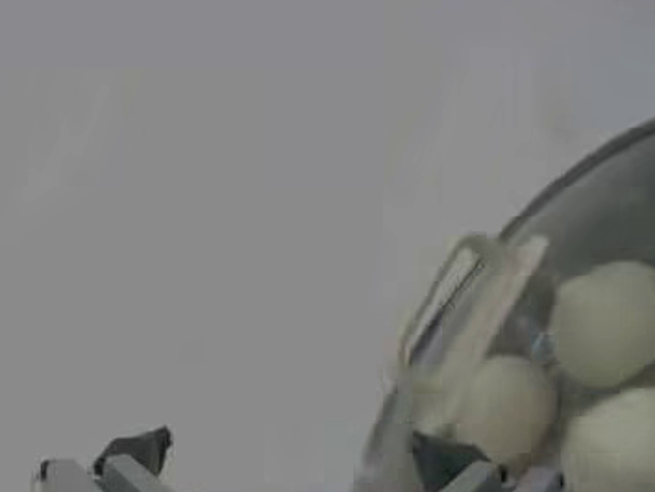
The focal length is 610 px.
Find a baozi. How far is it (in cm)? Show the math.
Location: (617, 320)
Edges: (591, 271), (641, 372)
Span in the image = √((641 - 591)² + (372 - 271)²) = 113 px
Actual span ≈ 6.8 cm
Depth = focal length · actual span / span in the image = 610 · 6.8 / 113 = 36.7 cm
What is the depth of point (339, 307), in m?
0.649
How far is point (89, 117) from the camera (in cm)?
62.9
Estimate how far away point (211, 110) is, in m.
0.647
